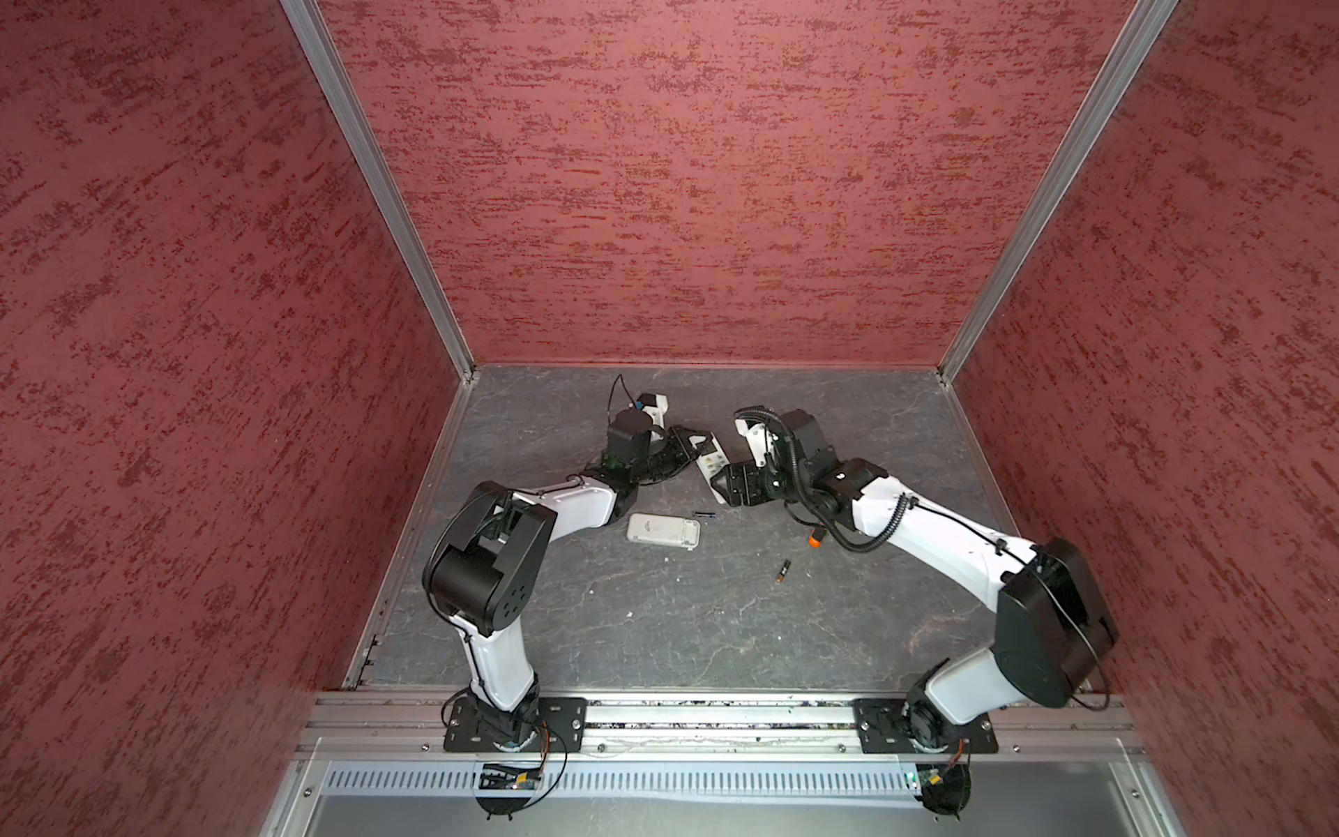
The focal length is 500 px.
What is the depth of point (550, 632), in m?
0.842
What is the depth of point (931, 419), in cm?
115.0
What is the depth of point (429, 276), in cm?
105.7
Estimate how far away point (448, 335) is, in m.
1.191
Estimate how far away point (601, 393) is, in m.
1.193
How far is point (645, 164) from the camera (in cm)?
88.5
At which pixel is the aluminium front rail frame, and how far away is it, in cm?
(328, 725), 77.2 cm
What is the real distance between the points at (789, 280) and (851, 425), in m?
0.348
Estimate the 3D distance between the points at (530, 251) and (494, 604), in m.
0.764
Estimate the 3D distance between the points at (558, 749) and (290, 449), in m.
0.574
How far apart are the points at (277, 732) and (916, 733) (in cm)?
89.7
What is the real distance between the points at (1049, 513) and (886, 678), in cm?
44.9
